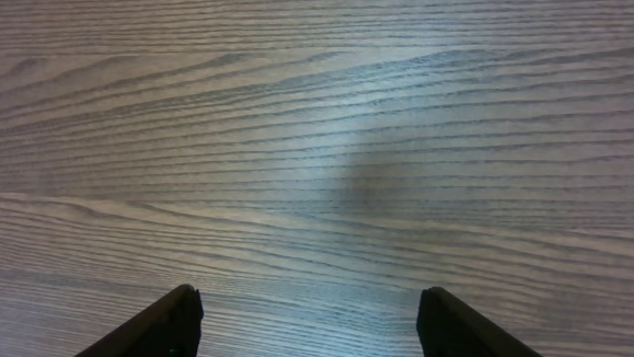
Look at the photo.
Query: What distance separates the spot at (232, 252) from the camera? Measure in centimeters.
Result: ~28.6 cm
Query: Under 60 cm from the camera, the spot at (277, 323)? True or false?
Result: True
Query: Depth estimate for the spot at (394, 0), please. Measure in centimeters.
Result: ~24.4 cm
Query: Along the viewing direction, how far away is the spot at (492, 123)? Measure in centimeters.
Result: ~24.3 cm
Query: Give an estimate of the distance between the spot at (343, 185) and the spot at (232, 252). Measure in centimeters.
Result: ~10.5 cm
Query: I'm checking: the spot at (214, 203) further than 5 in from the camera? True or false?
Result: True
